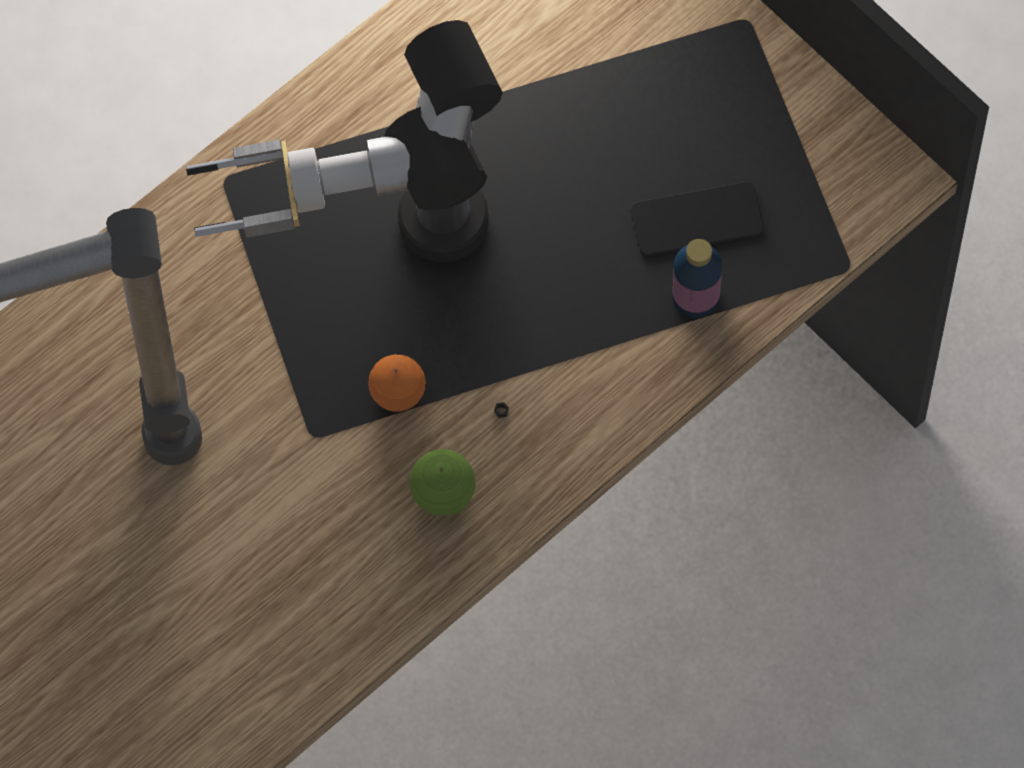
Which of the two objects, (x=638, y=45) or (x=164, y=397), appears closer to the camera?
(x=164, y=397)

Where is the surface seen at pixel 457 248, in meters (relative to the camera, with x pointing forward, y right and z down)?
(4.917, -0.066, -0.164)

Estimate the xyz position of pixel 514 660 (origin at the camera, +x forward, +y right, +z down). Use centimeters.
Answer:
(553.1, 0.3, 37.8)

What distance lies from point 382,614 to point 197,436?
31.0cm

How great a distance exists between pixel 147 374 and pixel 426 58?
0.482m

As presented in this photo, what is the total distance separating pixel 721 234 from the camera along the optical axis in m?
4.947

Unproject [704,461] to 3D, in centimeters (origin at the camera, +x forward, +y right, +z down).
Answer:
(564.7, 26.8, 10.8)

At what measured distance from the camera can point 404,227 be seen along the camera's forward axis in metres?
4.927

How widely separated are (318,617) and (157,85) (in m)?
1.371

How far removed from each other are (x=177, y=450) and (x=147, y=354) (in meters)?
0.257

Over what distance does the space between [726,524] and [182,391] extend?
1119 mm

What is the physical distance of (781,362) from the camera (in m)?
5.707

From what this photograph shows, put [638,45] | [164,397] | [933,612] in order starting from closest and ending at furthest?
[164,397], [638,45], [933,612]

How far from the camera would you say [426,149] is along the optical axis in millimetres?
4597

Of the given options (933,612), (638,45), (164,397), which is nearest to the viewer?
(164,397)

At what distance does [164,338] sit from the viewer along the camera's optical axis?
4.561 m

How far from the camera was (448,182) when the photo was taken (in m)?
4.606

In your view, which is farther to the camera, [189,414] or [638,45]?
[638,45]

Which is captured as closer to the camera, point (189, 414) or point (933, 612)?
point (189, 414)

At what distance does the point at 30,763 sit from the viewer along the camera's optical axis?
469.2cm

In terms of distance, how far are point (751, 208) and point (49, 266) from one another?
992mm

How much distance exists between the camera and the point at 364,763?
5.474m

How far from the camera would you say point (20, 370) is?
4.895m
